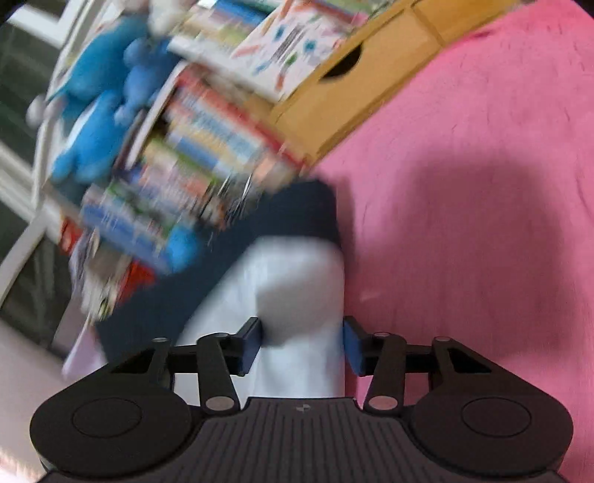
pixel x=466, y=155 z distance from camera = 19.2 centimetres
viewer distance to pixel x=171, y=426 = 4.6 centimetres
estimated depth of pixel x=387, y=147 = 28.5 centimetres
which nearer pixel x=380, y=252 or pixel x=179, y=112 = pixel x=380, y=252
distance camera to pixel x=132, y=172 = 39.9 centimetres
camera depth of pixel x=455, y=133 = 21.2 centimetres
